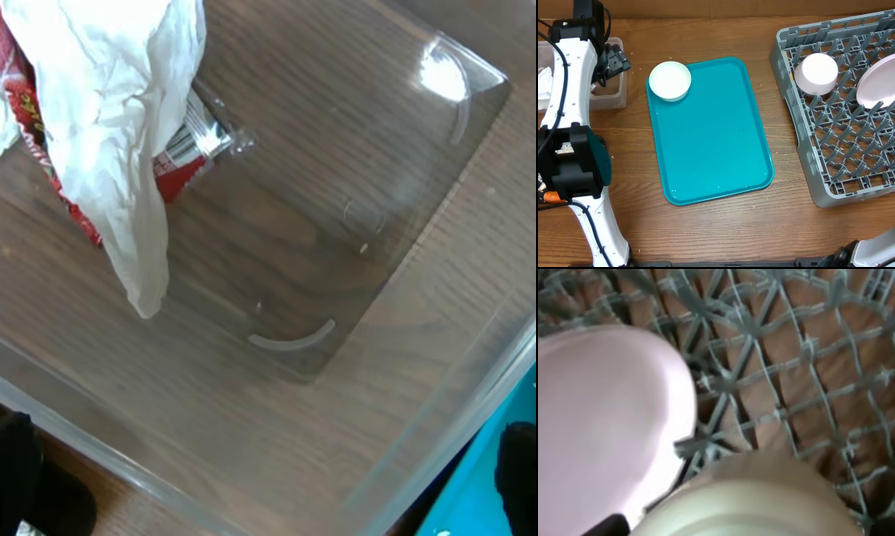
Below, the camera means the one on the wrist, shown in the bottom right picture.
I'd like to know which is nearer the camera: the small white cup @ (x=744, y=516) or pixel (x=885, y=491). The small white cup @ (x=744, y=516).
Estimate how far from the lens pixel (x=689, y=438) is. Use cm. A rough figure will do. 30 cm.
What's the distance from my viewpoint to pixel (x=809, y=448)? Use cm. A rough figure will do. 30 cm.
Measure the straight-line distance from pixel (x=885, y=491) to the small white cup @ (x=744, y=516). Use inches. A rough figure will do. 10 in.
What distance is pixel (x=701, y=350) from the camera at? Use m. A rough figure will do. 0.33 m.
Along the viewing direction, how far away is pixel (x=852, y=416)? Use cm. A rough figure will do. 30 cm.
